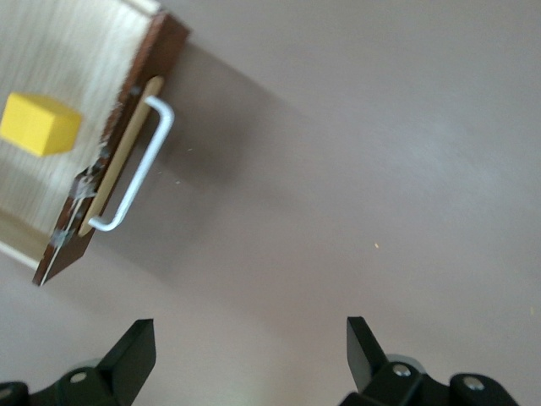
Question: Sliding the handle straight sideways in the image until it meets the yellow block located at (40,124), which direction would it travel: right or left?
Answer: left

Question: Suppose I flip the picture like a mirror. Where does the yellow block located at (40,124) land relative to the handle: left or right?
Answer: right

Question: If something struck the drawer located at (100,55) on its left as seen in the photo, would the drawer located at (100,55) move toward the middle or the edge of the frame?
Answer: the middle

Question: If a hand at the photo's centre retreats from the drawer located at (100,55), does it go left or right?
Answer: right

